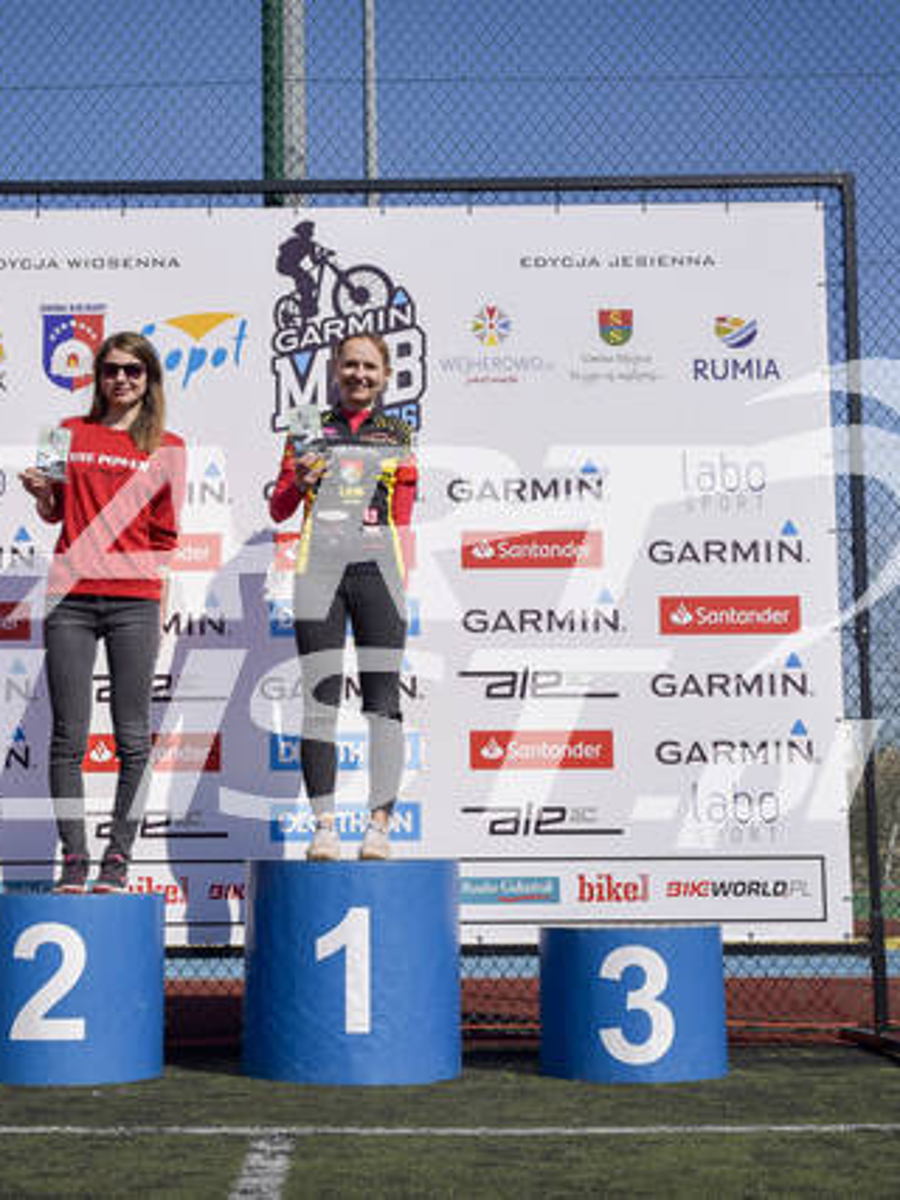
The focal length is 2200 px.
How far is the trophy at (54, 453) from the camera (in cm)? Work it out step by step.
Edge pixels: (55, 424), (49, 480)
Actual size ≈ 16.7 cm
Size in the image = √((55 − 49)² + (480 − 424)²) = 56 px
Distance from the camera = focal length × actual size / size in the image = 2200 × 16.7 / 56 = 656.1 cm
